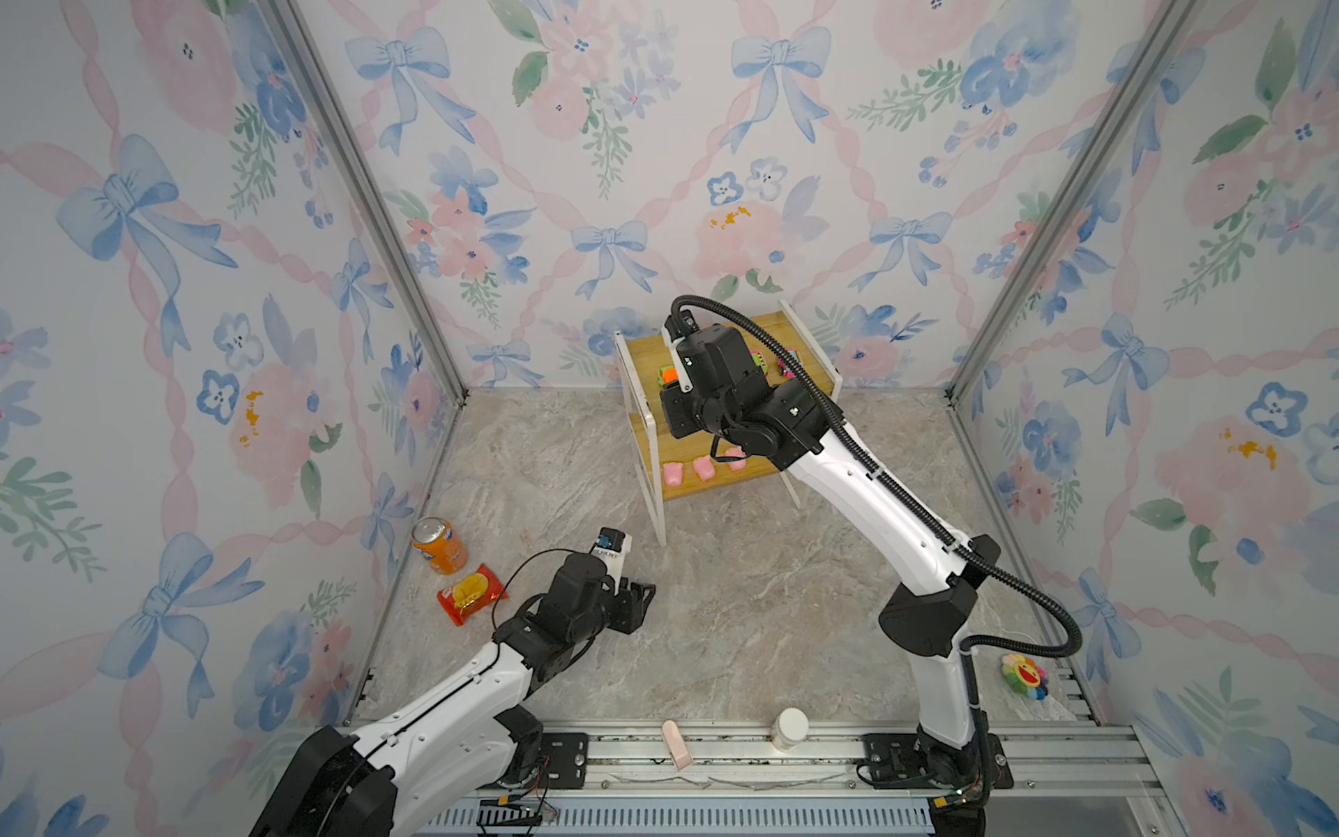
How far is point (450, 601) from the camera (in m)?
0.89
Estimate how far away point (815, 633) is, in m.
0.88
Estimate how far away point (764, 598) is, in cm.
91.7
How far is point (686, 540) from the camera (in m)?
0.99
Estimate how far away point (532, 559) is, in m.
0.71
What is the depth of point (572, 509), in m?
1.02
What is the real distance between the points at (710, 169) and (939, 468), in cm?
74.2
